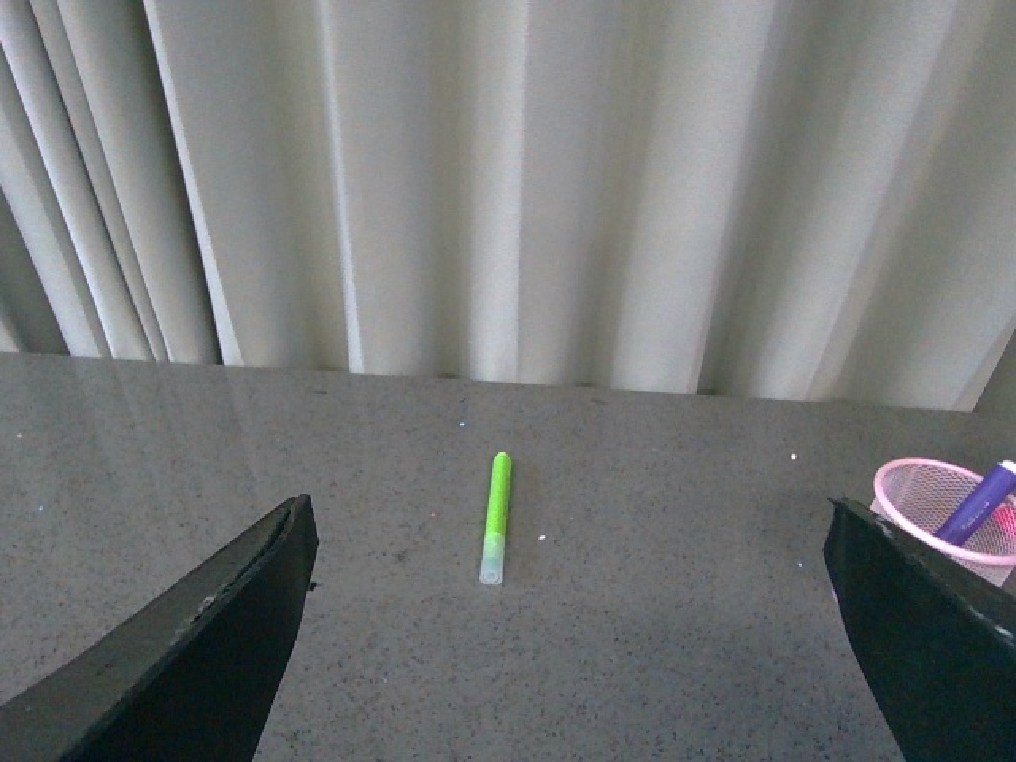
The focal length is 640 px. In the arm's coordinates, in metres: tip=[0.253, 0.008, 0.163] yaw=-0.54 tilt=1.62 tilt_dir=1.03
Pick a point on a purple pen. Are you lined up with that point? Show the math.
Purple pen: pixel (992, 491)
Going straight down, the gripper lands: below the image
Gap right in the image ≈ 0.307 m
Gap up in the image ≈ 0.244 m
Image right, in the arm's axes = (cos(yaw), sin(yaw)) = (cos(-0.54), sin(-0.54)) = (0.858, -0.514)
Image up, in the arm's axes = (-sin(yaw), cos(yaw)) = (0.514, 0.858)
Move = gap right * image right + gap up * image up = 0.307 * (0.858, -0.514) + 0.244 * (0.514, 0.858) = (0.389, 0.052) m
Goal = tip + move = (0.253, 0.008) + (0.389, 0.052) = (0.642, 0.060) m
Distance to move = sqrt(0.389^2 + 0.052^2) = 0.392 m
Lined up (within 0.02 m)? 0.392 >= 0.02, so no
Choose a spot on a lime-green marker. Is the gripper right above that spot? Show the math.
Lime-green marker: pixel (492, 564)
Going straight down, the gripper lands: below the image
Gap right in the image ≈ -0.010 m
Gap up in the image ≈ 0.258 m
Image right, in the arm's axes = (cos(yaw), sin(yaw)) = (cos(-0.54), sin(-0.54)) = (0.858, -0.514)
Image up, in the arm's axes = (-sin(yaw), cos(yaw)) = (0.514, 0.858)
Move = gap right * image right + gap up * image up = -0.010 * (0.858, -0.514) + 0.258 * (0.514, 0.858) = (0.124, 0.227) m
Goal = tip + move = (0.253, 0.008) + (0.124, 0.227) = (0.377, 0.235) m
Distance to move = sqrt(0.124^2 + 0.227^2) = 0.259 m
Lined up (within 0.02 m)? 0.259 >= 0.02, so no
